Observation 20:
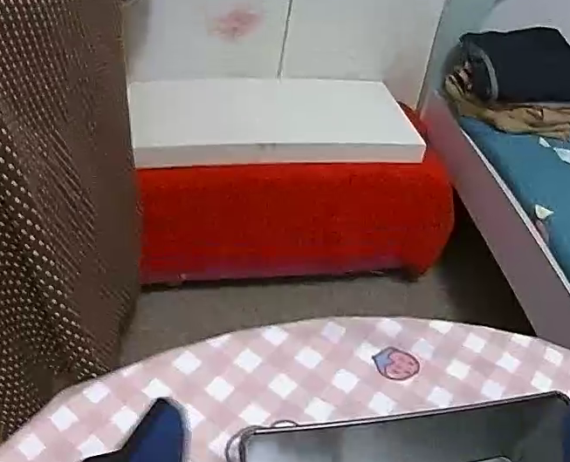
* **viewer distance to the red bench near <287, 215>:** 110 centimetres.
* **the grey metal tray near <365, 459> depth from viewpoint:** 22 centimetres.
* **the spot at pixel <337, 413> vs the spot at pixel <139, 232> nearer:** The spot at pixel <337, 413>.
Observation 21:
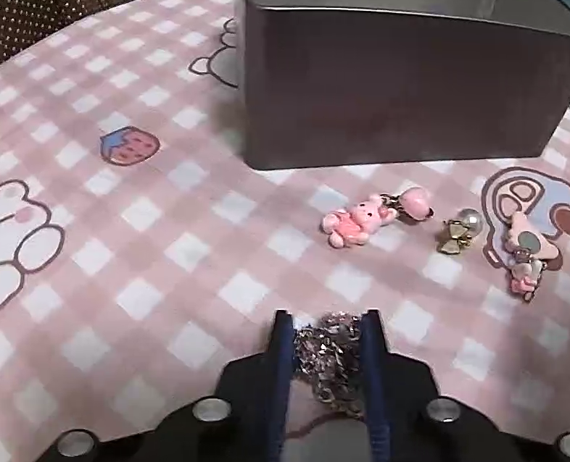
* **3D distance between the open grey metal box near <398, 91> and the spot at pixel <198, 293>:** 10 centimetres.
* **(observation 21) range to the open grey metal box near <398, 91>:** 15 centimetres.
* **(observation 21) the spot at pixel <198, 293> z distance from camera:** 14 centimetres.
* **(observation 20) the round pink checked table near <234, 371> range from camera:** 28 centimetres.
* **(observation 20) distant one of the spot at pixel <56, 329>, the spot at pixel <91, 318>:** The spot at pixel <91, 318>.
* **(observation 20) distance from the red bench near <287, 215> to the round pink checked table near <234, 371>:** 82 centimetres.
